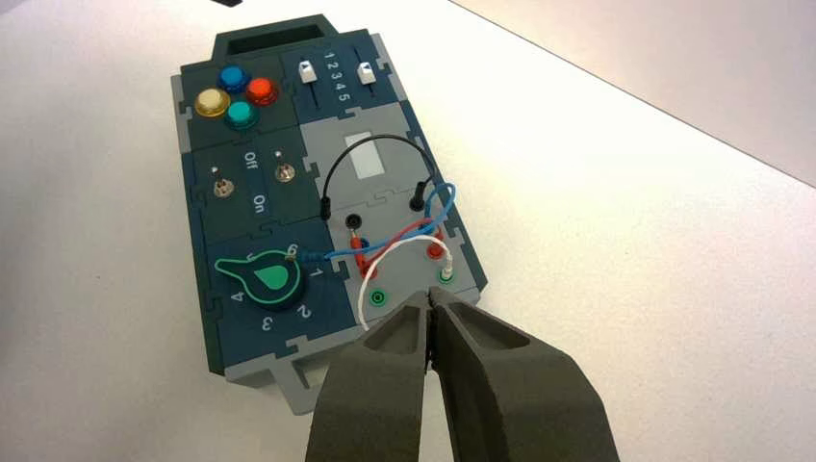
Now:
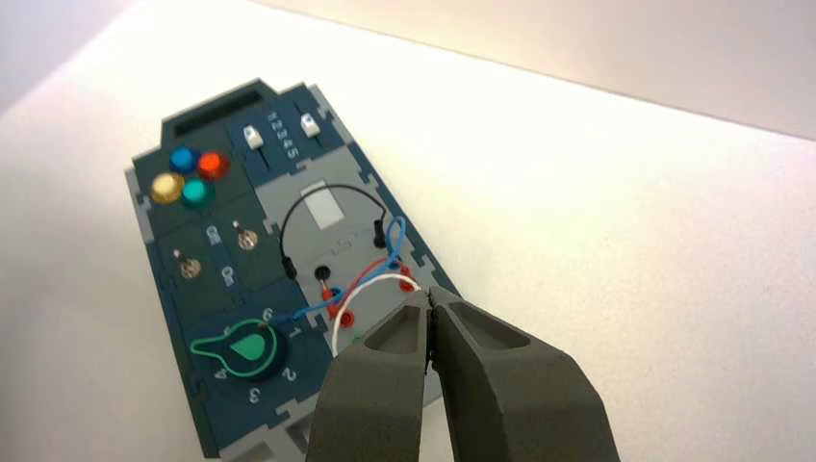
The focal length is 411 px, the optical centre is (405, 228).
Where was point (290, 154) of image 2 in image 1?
[341, 98]
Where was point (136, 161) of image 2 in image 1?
[184, 69]
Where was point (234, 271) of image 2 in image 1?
[266, 201]
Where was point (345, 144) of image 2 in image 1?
[398, 101]
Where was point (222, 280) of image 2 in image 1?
[253, 206]
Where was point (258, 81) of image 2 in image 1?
[321, 17]
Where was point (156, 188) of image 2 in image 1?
[201, 100]
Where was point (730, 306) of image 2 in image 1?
[730, 344]
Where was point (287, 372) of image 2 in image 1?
[302, 308]
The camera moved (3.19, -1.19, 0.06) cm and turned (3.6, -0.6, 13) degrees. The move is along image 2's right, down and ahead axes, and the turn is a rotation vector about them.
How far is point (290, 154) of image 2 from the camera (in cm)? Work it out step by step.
In image 1: (341, 98)
Lens distortion: small
Without the rotation = (341, 98) rotated by (-3.6, 0.6, -13) degrees = (322, 143)
Disparity in x = 322 - 290 = 32 px
Pixels from centre = 322 - 405 = -83 px
Depth = (focal length × move right - pixels from centre × move ahead) / disparity = (411 × 3.19 - (-83) × 0.06) / 32 = (1311.09 - (-4.98)) / 32 = 1316.07 / 32 = 41.1 cm
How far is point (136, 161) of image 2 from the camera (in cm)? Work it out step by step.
In image 1: (184, 69)
Lens distortion: small
Without the rotation = (184, 69) rotated by (-3.6, 0.6, -13) degrees = (167, 150)
Disparity in x = 167 - 136 = 31 px
Pixels from centre = 167 - 405 = -238 px
Depth = (focal length × move right - pixels from centre × move ahead) / disparity = (411 × 3.19 - (-238) × 0.06) / 31 = (1311.09 - (-14.28)) / 31 = 1325.37 / 31 = 42.8 cm
